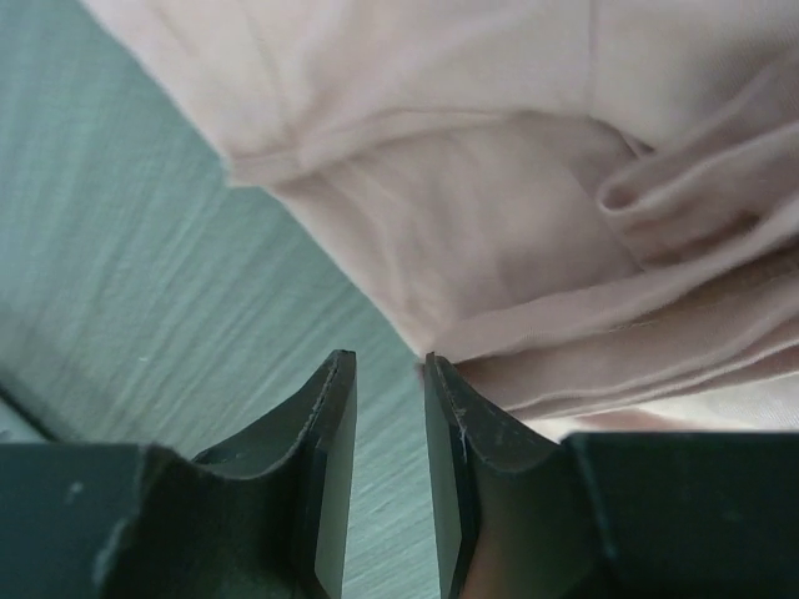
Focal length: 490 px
Could you estimate how far the pink fabric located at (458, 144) is from the fingertips of the gripper?
[A] 101 millimetres
[B] 70 millimetres
-> B
